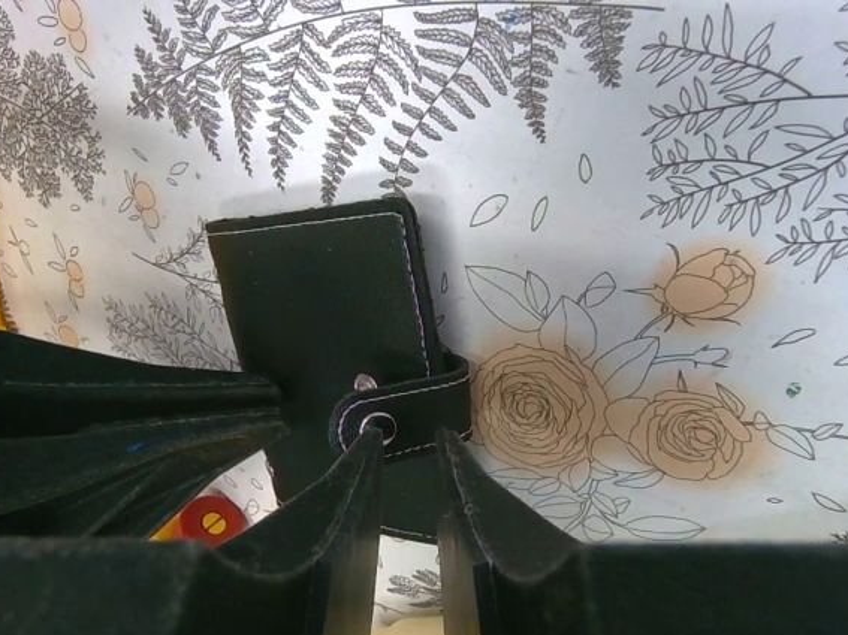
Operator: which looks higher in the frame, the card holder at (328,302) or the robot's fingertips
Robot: the card holder at (328,302)
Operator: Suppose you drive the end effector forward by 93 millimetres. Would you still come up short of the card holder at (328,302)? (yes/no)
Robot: no
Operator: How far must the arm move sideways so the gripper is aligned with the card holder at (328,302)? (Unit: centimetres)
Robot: 2.3 centimetres left
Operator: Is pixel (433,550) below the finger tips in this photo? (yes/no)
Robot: yes
